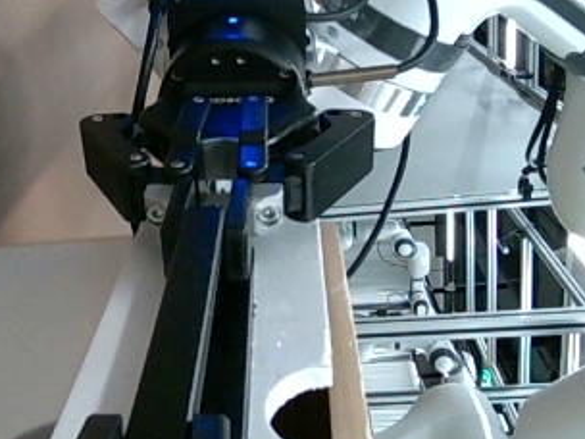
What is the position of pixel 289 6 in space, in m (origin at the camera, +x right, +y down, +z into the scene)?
(-0.002, -0.095, 0.329)

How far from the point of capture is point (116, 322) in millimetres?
243

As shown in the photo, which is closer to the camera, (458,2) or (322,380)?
(322,380)

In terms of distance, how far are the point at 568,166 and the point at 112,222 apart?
0.409m

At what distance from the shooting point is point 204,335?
18.1 centimetres

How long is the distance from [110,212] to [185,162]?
47.2cm

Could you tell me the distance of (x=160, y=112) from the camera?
31.3 centimetres

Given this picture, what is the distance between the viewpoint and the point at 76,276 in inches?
13.67

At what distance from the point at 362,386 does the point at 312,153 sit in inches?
3.63

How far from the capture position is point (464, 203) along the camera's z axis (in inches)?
89.42

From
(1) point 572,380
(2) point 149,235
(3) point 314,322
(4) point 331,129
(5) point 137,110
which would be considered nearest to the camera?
(3) point 314,322

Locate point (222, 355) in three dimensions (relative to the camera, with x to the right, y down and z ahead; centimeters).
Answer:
(-2.0, 3.7, 20.8)

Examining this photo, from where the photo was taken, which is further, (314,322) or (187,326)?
(314,322)

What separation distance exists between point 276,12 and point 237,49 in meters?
0.032

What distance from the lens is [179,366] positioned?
0.168 m

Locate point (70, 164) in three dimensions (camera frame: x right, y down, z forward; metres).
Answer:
(-0.185, -0.045, 0.601)

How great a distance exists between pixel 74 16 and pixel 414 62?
334 millimetres

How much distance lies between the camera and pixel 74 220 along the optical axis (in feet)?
1.986

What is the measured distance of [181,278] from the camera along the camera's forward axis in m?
0.200

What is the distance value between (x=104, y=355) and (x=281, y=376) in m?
0.055

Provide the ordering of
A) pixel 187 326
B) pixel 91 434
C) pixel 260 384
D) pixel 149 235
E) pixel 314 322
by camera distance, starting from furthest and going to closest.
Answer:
pixel 149 235
pixel 314 322
pixel 260 384
pixel 187 326
pixel 91 434

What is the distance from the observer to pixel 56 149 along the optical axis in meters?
0.570
